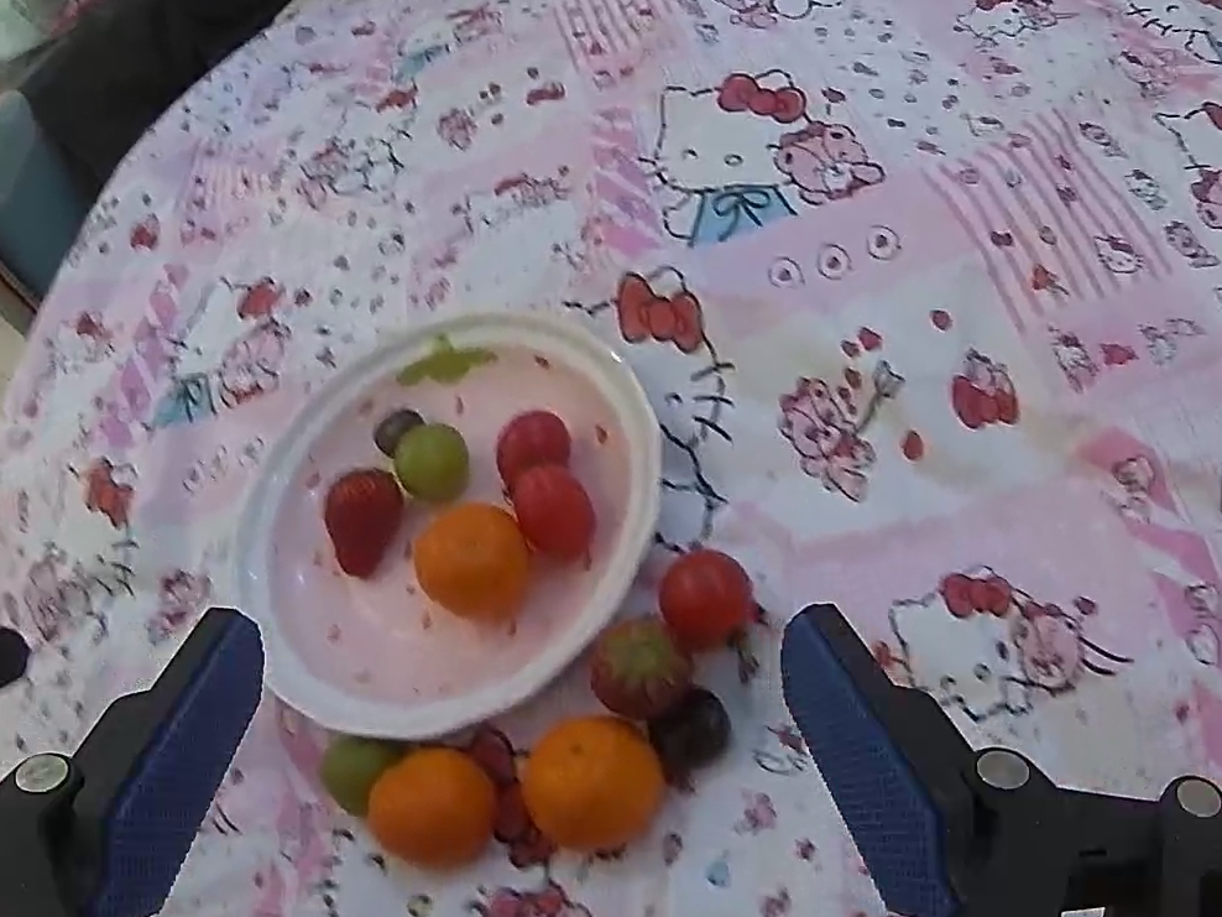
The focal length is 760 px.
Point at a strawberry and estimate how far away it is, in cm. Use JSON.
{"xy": [363, 508], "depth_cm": 32.0}
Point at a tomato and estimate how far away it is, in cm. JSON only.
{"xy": [706, 592], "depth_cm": 23.1}
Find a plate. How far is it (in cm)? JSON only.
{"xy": [363, 652], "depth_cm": 30.3}
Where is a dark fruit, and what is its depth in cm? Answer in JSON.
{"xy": [637, 670], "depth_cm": 21.6}
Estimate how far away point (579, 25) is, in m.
0.51
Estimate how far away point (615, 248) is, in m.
0.35
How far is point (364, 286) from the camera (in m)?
0.44
